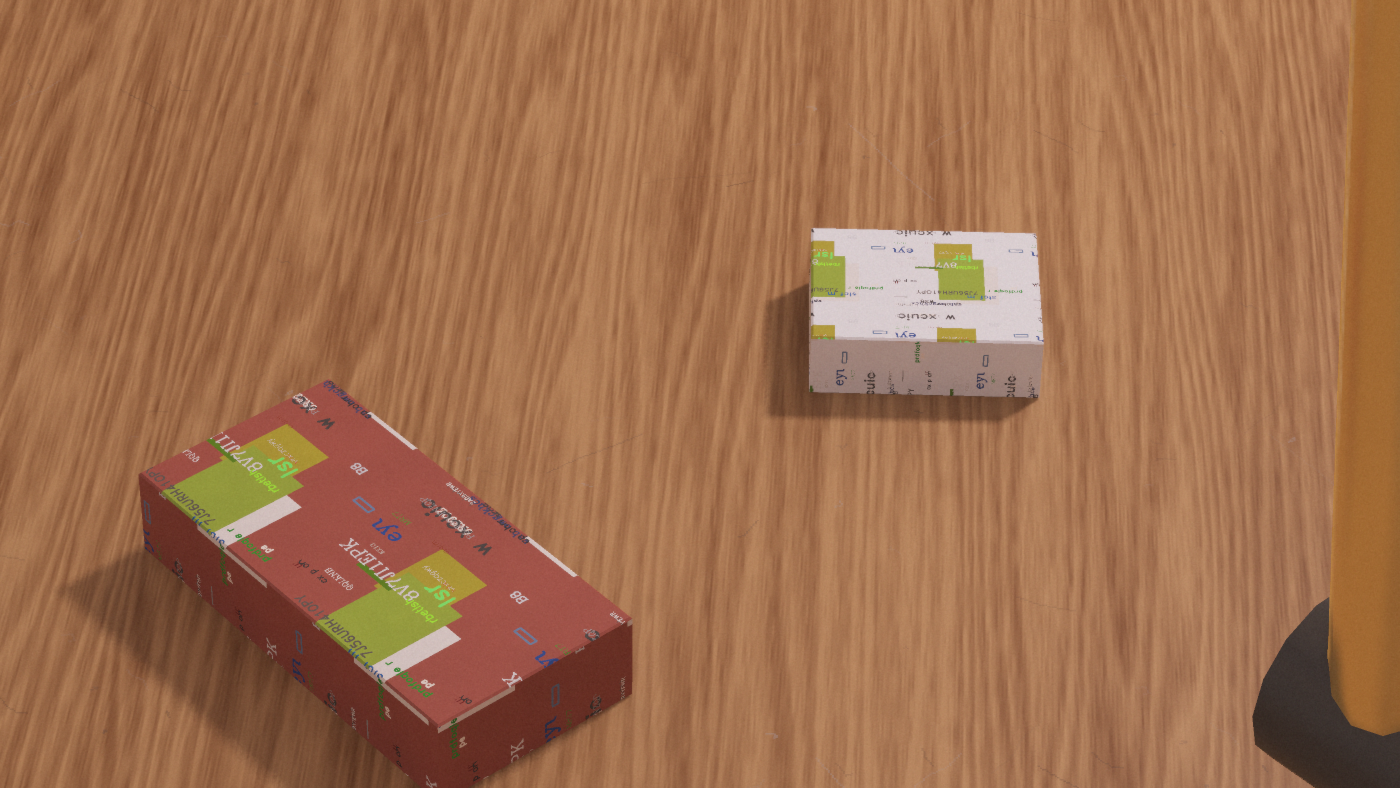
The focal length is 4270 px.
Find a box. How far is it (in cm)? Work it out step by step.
Location: (924, 313)
Edges: (809, 310), (1041, 315)
Span in the image = √((1041 − 809)² + (315 − 310)²) = 232 px
Actual span ≈ 9.0 cm
Depth = focal length × actual span ÷ span in the image = 4270 × 9.0 ÷ 232 = 165.6 cm
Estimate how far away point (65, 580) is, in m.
1.57
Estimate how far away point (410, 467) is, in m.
1.57
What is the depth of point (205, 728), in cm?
151.2
